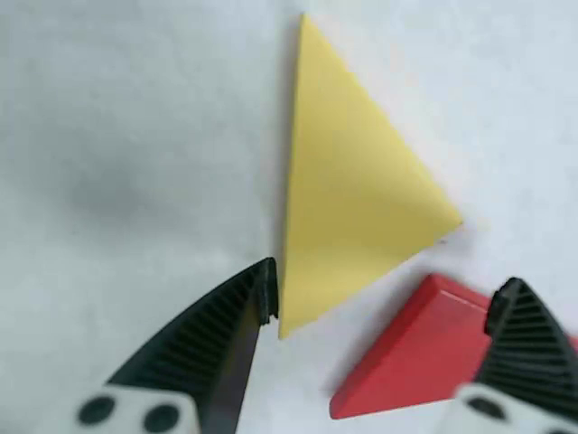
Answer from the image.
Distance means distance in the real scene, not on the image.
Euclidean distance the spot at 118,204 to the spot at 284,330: 6 centimeters.
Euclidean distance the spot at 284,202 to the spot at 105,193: 5 centimeters.
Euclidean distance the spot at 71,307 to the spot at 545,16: 16 centimeters.
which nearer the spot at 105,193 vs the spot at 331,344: The spot at 105,193.
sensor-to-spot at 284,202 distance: 12 centimeters.
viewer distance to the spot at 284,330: 13 centimeters.
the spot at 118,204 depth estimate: 12 centimeters.
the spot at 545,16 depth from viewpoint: 9 centimeters.
